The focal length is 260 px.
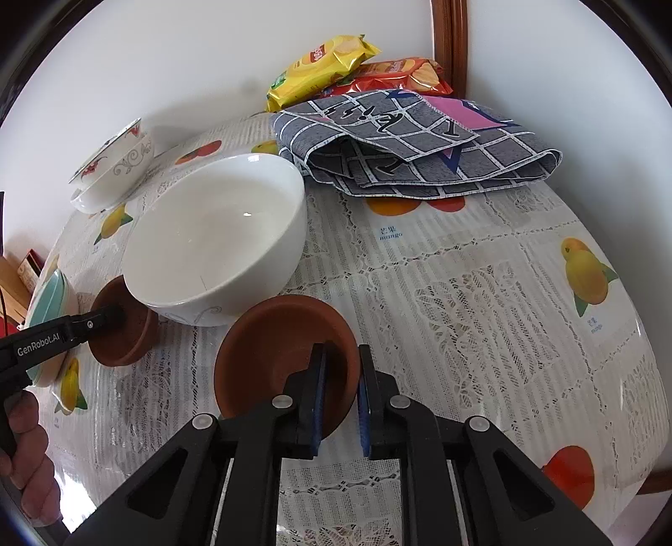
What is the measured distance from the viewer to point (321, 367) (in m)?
0.10

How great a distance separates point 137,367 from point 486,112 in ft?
1.37

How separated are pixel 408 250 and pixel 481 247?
0.06 m

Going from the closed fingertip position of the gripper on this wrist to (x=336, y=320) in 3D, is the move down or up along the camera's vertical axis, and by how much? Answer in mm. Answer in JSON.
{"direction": "up", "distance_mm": 22}

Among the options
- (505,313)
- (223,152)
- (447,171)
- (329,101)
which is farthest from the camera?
(223,152)

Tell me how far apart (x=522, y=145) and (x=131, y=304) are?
1.181 feet

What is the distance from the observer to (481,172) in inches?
7.10

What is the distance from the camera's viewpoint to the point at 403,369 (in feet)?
0.42

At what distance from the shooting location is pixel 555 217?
0.17 metres

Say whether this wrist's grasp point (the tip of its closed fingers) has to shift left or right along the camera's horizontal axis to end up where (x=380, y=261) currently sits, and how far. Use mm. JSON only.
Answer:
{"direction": "right", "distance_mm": 24}

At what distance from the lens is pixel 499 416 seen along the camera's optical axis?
105 millimetres

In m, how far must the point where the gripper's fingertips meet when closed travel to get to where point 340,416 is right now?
0.04

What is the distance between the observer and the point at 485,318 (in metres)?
0.14

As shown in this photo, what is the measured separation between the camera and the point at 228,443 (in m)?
0.06

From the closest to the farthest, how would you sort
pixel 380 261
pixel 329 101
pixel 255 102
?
1. pixel 380 261
2. pixel 329 101
3. pixel 255 102

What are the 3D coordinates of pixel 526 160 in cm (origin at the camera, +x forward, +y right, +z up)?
(16.1, 16.0, 10.9)

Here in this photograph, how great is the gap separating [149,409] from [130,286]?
0.09 meters

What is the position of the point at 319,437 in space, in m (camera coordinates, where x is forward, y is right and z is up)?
(0.071, -0.007, -0.047)

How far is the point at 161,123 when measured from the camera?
0.35m

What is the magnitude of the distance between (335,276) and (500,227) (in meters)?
0.13

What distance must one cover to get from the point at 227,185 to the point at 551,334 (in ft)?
0.80

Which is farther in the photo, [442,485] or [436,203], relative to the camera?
[436,203]

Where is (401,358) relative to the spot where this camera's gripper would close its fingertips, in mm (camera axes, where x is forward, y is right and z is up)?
(2, 31, -2)

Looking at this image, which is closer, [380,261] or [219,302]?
[219,302]

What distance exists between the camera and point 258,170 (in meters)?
0.16

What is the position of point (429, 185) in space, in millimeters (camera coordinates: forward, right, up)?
(181, 67, 78)
